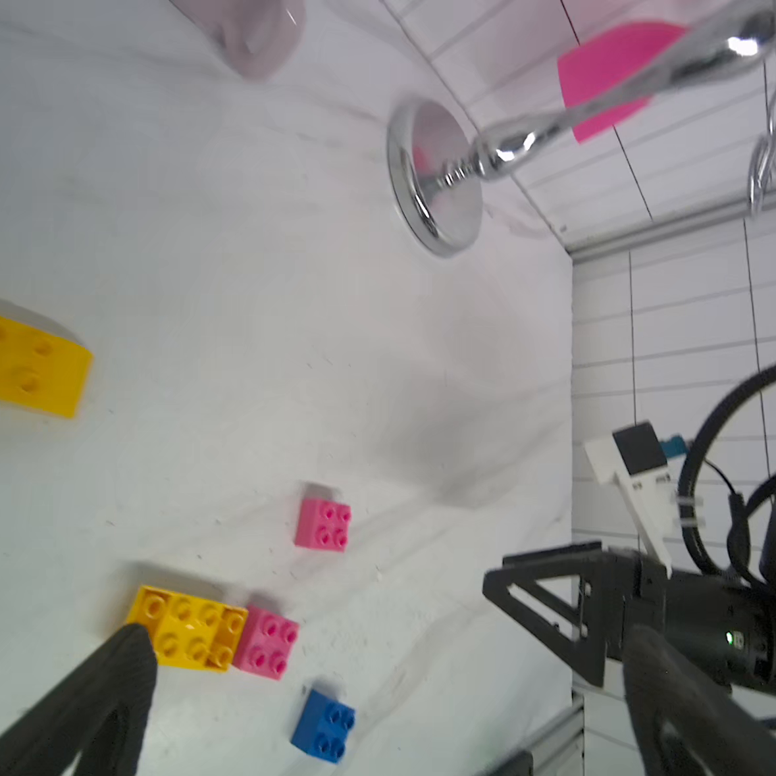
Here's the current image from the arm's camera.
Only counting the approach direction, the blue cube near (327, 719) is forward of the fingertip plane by 11.3 cm.
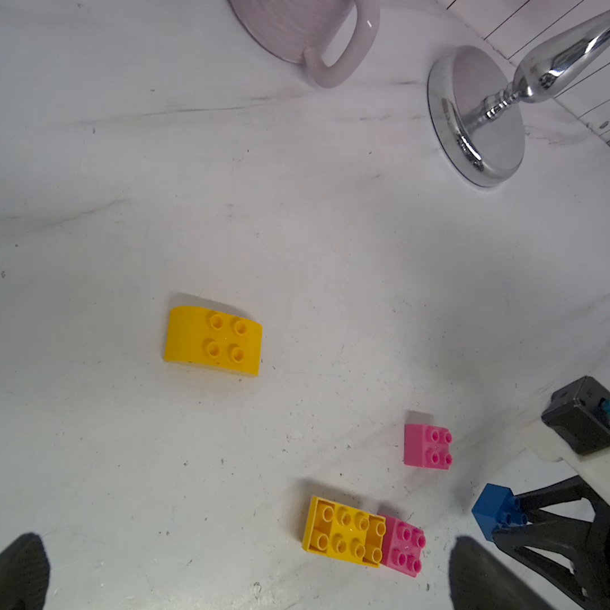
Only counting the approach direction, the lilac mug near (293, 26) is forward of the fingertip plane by 28.4 cm.
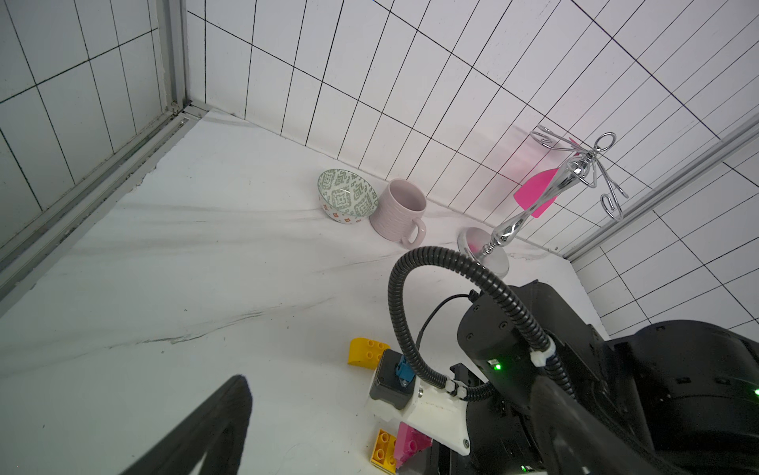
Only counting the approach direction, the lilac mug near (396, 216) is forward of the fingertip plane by 40.8 cm.
